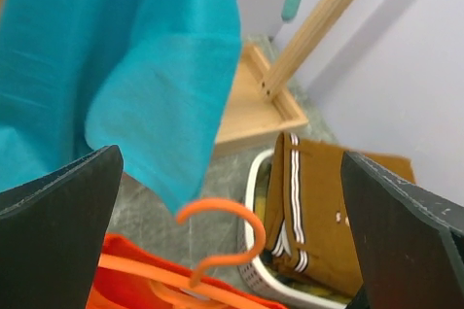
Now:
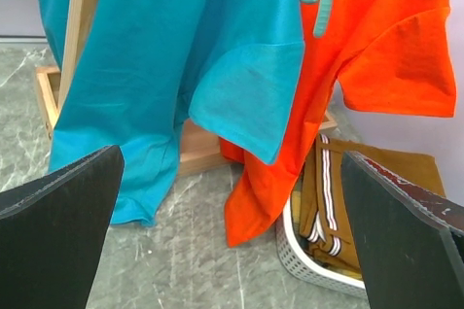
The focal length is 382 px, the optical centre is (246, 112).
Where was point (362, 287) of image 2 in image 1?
[330, 307]
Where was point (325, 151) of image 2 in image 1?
[294, 152]
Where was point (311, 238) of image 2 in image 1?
[275, 252]
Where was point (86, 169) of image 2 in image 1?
on the gripper
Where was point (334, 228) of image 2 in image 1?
[301, 241]
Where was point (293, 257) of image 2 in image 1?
[254, 273]
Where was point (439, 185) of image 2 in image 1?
hidden
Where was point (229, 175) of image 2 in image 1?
hidden
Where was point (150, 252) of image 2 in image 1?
hidden
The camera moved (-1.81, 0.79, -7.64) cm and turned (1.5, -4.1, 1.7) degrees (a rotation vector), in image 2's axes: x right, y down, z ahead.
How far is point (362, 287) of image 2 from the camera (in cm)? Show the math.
Same point in image 1: (330, 307)
Lens distortion: small
With the camera's turn undone = (330, 307) rotated by (-1.5, 4.1, -1.7) degrees = (367, 321)
Disparity in y = 321 - 287 = 34 px
Pixels from centre = 321 - 112 = 209 px
Depth = (focal length · move down - pixels from centre · move ahead) / disparity = (382 · 0.79 - 209 · (-7.64)) / 34 = (301.78 - (-1596.76)) / 34 = 1898.54 / 34 = 55.8 cm
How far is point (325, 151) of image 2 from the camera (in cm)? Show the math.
Same point in image 1: (294, 152)
Lens distortion: small
With the camera's turn undone = (294, 152) rotated by (-1.5, 4.1, -1.7) degrees = (324, 161)
Disparity in y = 161 - 151 = 10 px
Pixels from centre = 161 - 112 = 49 px
Depth = (focal length · move down - pixels from centre · move ahead) / disparity = (382 · 0.79 - 49 · (-7.64)) / 10 = (301.78 - (-374.36)) / 10 = 676.14 / 10 = 67.6 cm
